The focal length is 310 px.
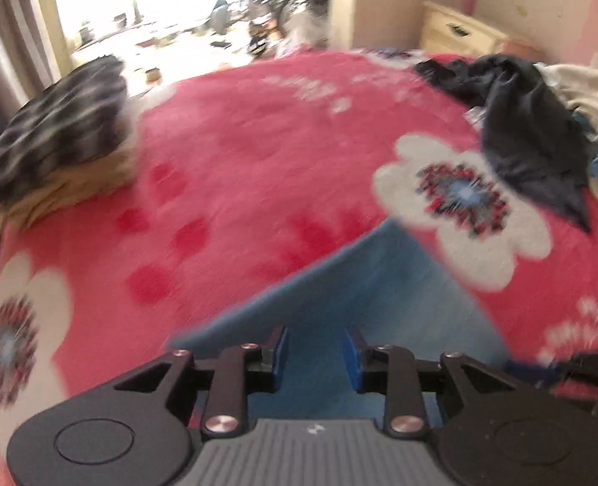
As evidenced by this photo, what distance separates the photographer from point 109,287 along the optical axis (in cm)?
27.9

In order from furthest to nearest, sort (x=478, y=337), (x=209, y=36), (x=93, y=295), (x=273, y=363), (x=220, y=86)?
(x=209, y=36) > (x=220, y=86) > (x=93, y=295) > (x=478, y=337) > (x=273, y=363)

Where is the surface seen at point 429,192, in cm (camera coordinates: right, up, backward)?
(15.8, 6.3, -35.9)

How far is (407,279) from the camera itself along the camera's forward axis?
9.83 inches

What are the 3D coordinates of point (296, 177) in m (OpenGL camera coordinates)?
(-0.003, 0.078, -0.375)

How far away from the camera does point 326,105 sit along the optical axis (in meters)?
0.48

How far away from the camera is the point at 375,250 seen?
26.0cm

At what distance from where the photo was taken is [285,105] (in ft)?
1.57

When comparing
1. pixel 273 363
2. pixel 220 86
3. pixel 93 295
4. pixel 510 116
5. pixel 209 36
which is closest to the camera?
pixel 273 363

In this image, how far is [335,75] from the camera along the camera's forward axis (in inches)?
21.74

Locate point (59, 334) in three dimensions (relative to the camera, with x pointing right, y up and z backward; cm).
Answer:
(-24.7, -8.8, -24.3)

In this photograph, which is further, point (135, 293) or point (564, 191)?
point (564, 191)

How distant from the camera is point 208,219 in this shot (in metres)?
0.34

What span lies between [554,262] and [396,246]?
22.8 cm

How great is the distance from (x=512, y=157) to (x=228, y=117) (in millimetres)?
460

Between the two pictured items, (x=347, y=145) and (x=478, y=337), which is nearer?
(x=478, y=337)

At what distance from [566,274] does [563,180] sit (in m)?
0.21

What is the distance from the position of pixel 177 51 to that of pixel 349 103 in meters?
2.30

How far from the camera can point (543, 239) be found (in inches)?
12.41

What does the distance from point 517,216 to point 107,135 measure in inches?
20.63

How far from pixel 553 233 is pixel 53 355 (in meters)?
0.61

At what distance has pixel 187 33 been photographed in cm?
227.7

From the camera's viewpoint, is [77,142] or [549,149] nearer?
[77,142]
